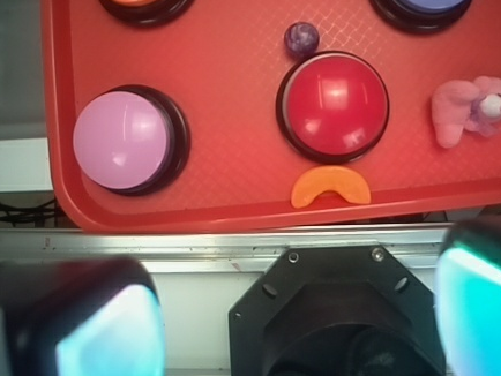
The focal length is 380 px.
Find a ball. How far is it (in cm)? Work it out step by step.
Position in the image: (300, 38)
Edge pixels: (301, 22), (301, 59)
Size in pixels = 59 - 22 = 37 px
Real size ≈ 2.7 cm
Depth = focal length × real size / size in pixels = 380 × 2.7 / 37 = 27.7 cm
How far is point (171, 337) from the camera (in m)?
0.285
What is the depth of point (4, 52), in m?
0.299
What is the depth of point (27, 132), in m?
0.296
